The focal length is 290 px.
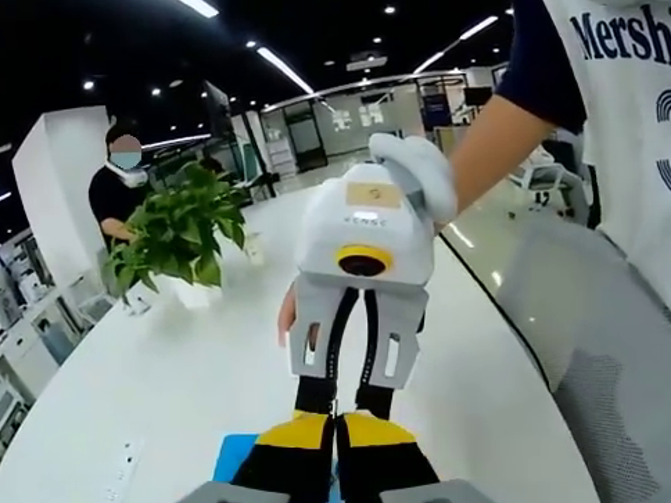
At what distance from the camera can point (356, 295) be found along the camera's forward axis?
0.19m

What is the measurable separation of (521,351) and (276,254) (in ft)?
2.33

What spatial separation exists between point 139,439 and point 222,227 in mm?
472

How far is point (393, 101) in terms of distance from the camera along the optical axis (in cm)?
552.3

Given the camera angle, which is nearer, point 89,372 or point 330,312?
point 330,312

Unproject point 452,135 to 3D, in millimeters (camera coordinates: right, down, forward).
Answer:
(1902, -1947, 4263)

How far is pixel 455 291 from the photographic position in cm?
48.0

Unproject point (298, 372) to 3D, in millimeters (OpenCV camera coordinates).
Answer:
(-22, 73, 165)

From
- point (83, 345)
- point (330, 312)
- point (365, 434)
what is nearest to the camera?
point (365, 434)

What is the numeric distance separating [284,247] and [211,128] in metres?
1.03

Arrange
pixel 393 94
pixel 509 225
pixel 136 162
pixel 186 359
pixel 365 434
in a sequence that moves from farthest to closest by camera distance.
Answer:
pixel 393 94
pixel 509 225
pixel 136 162
pixel 186 359
pixel 365 434

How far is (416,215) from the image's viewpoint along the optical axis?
143mm

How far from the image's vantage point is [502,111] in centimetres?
23.7

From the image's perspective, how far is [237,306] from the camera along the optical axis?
24.98 inches

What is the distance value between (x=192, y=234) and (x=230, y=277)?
0.30m

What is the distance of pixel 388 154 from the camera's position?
157 millimetres

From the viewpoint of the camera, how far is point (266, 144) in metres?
5.99

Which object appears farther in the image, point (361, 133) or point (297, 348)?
point (361, 133)

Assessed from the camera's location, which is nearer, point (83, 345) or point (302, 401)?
point (302, 401)

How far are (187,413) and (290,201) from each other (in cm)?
133.1

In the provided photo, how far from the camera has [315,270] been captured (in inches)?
6.33

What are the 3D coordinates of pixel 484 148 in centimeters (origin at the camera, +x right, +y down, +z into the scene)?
(14.1, -10.1, 24.2)

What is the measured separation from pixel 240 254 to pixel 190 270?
0.40 m
